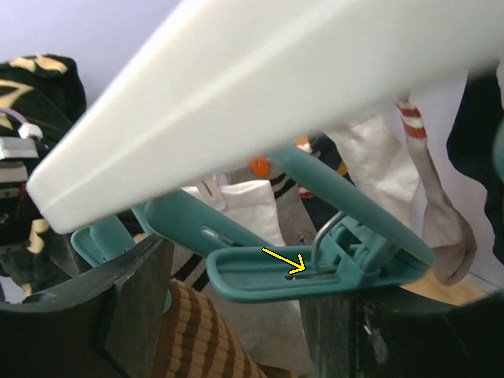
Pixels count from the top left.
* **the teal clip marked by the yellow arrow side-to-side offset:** 2.1 cm right
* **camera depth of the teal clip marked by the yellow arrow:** 9.6 cm
